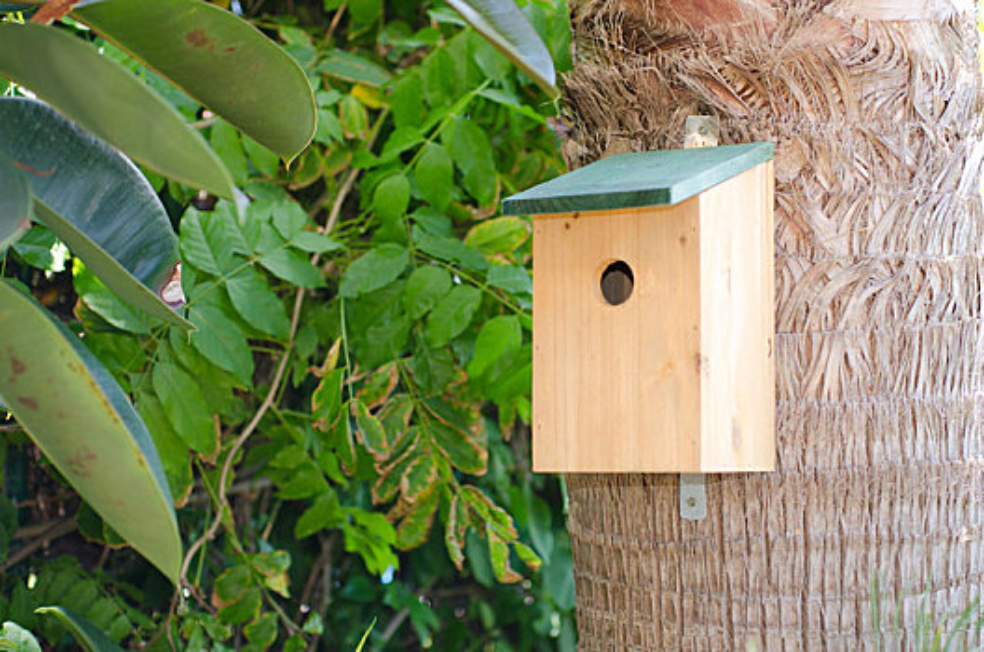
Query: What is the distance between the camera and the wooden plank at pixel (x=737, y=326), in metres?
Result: Somewhere near 1.232 m.
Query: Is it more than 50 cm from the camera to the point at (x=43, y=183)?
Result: Yep
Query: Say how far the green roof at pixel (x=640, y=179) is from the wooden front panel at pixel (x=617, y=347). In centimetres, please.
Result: ~13.3 cm
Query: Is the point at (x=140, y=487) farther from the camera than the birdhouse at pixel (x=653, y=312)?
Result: Nope
